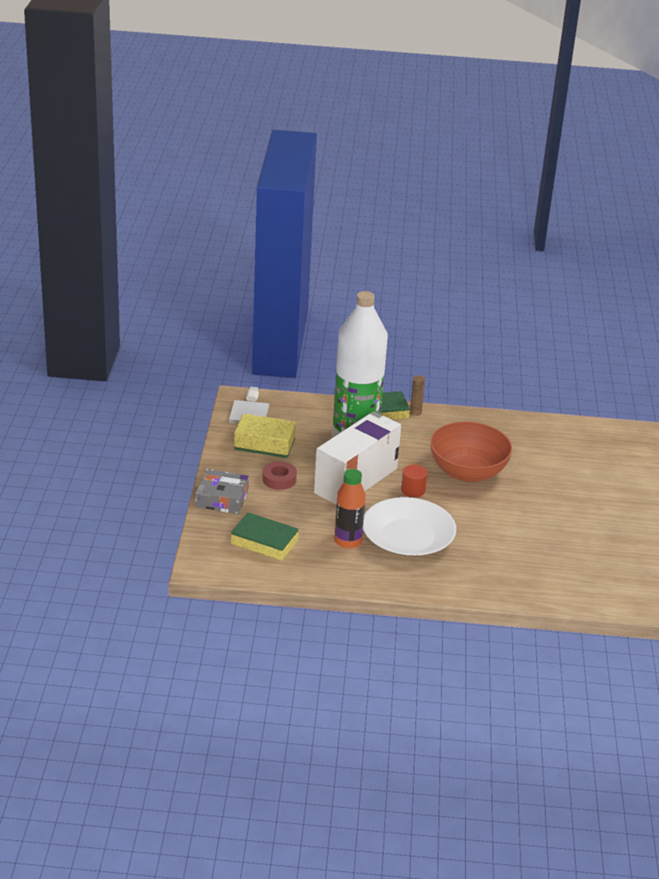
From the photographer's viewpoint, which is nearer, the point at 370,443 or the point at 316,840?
the point at 370,443

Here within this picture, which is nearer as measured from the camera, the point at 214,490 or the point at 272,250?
the point at 214,490

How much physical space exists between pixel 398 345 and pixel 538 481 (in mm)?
2061

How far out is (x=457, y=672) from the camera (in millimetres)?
3554

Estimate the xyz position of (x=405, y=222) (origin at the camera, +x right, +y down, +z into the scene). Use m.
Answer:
(0.276, -0.789, 5.503)

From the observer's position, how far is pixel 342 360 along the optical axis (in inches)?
106.48

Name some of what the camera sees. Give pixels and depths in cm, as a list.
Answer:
- plate [409, 526]: 262.1 cm
- tile [247, 409]: 289.3 cm

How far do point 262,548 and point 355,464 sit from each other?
0.235 metres

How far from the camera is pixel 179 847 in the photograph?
121.41 inches

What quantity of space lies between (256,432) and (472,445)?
403 millimetres

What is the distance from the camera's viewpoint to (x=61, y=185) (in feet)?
13.656

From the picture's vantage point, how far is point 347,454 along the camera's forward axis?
103.44 inches

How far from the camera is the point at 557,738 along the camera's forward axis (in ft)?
11.133

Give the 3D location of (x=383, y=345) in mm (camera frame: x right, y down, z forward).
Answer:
(97, -167, 2692)

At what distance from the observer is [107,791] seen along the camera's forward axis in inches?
125.93

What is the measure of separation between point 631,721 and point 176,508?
131.8cm

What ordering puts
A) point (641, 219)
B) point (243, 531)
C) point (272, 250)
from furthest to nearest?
1. point (641, 219)
2. point (272, 250)
3. point (243, 531)

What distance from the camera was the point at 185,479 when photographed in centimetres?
413.2
